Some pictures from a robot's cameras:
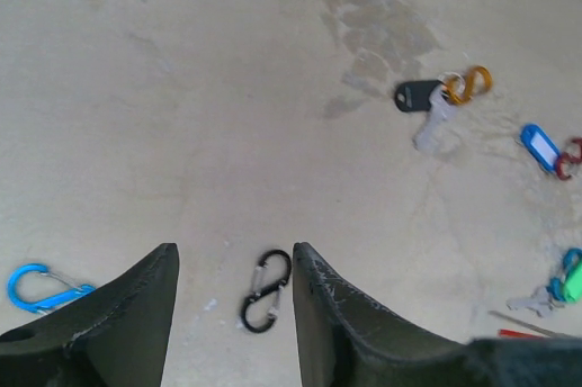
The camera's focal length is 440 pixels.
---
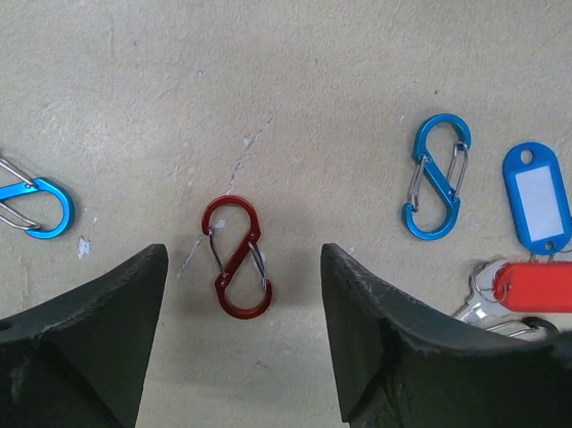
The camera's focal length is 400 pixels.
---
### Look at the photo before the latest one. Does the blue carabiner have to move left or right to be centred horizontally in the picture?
right

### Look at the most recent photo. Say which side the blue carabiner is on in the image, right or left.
right

